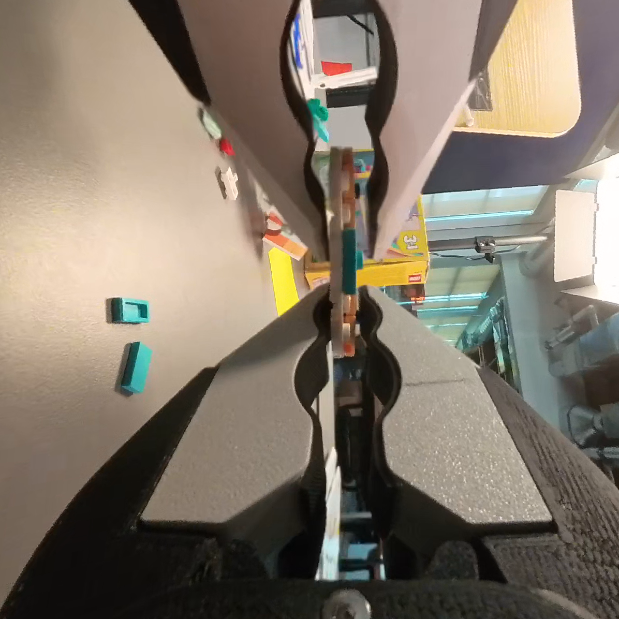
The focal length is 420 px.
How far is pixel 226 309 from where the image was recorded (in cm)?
23.6

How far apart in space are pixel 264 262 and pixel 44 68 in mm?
207

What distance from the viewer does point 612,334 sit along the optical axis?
3368 millimetres

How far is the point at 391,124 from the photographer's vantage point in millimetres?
106

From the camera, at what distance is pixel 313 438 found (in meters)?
0.08

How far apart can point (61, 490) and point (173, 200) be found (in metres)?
0.12

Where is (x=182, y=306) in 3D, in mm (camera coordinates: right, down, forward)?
(-52, -1, 185)

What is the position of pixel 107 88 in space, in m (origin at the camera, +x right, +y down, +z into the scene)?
(-0.064, -0.071, 0.147)

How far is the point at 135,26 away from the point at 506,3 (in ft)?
0.45

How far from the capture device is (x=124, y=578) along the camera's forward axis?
2.32 inches

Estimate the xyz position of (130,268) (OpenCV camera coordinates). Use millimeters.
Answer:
(-59, -13, 151)

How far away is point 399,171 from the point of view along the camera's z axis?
0.379 ft

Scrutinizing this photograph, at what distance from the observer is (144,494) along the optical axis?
71 millimetres

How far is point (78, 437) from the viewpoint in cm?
12.0

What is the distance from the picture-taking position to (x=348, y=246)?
0.331ft
